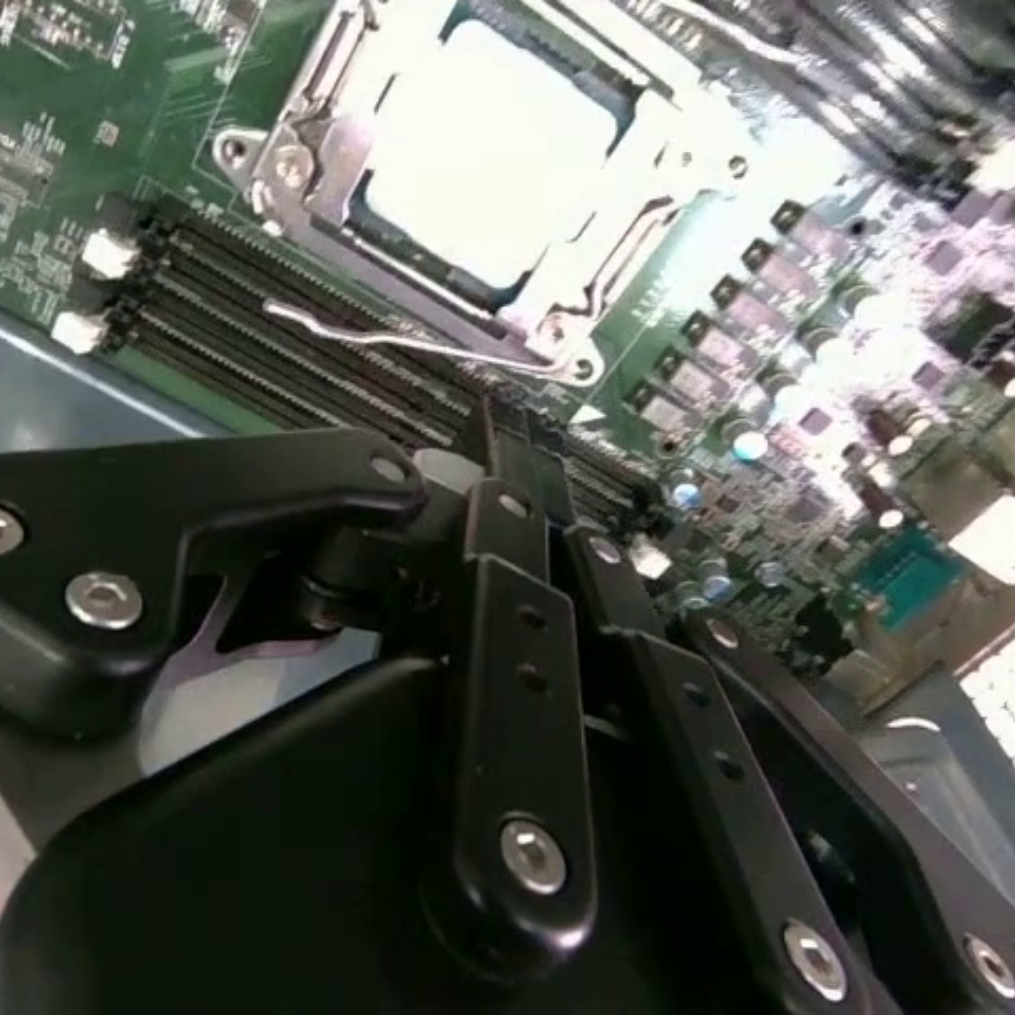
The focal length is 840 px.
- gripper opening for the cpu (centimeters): 4.4
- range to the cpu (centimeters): 17.3
